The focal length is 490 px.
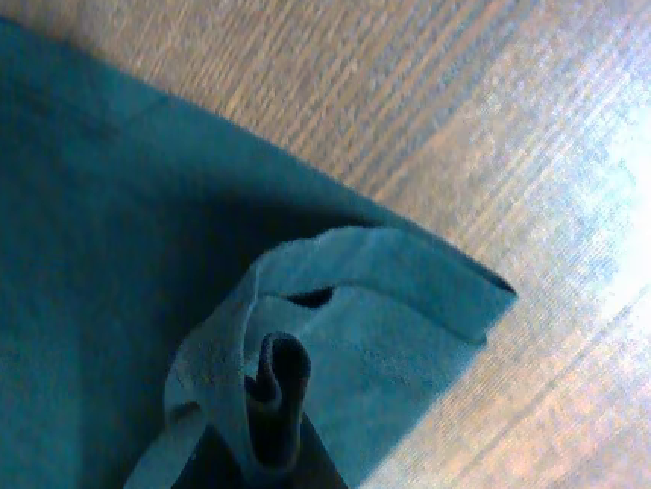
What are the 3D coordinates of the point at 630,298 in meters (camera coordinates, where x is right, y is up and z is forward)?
(0.091, -0.016, 0.162)

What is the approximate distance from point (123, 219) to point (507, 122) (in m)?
0.135

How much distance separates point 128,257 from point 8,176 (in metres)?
0.060

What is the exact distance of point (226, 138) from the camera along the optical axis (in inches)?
6.55

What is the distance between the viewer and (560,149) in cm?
15.5

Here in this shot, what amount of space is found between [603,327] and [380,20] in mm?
117

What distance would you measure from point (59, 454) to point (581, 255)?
0.221 meters

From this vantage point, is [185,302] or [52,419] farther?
[52,419]

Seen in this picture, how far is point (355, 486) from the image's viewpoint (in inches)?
7.35

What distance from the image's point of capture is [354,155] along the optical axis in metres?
0.164

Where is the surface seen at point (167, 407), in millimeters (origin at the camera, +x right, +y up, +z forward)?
(-63, -65, 190)

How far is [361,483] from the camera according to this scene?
0.188 m

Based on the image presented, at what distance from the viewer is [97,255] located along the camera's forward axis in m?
0.183

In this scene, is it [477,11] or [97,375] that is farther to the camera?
[97,375]

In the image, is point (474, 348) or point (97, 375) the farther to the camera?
point (97, 375)

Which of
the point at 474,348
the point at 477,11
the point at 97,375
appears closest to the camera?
the point at 477,11

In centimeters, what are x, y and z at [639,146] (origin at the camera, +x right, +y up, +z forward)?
(8.8, 2.8, 15.2)

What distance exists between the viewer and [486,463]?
7.15 inches

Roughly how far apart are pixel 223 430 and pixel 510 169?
0.122 meters

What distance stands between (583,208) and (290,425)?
12.2cm

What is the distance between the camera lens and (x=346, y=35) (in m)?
0.156

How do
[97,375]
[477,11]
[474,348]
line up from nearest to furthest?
[477,11], [474,348], [97,375]

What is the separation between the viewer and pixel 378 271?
0.162 meters
